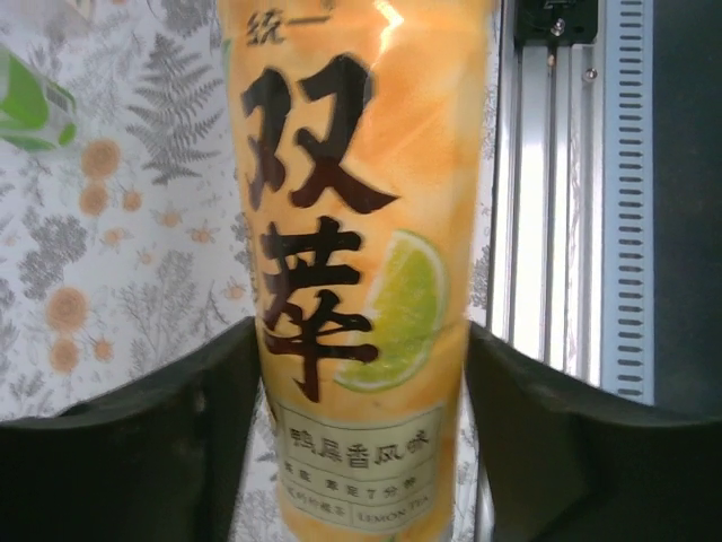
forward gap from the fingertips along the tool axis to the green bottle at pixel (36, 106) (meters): 0.251
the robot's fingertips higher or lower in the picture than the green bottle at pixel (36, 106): lower
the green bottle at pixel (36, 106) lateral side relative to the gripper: left
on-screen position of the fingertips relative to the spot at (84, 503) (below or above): above
